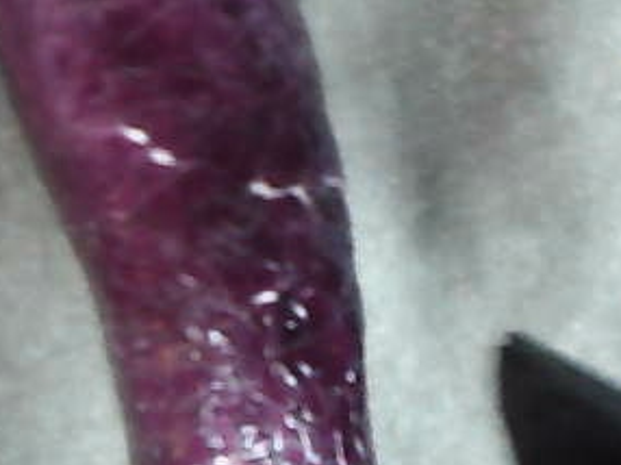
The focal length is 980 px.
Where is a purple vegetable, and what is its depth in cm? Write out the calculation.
Position in the image: (205, 235)
Endpoints: (87, 273), (344, 203)
Span in the image = √((344 - 87)² + (273 - 203)²) = 266 px
Physical span ≈ 3.4 cm
Distance = focal length × physical span / span in the image = 980 × 3.4 / 266 = 12.5 cm
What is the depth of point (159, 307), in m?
0.117
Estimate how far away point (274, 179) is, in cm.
11.9
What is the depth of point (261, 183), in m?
0.118
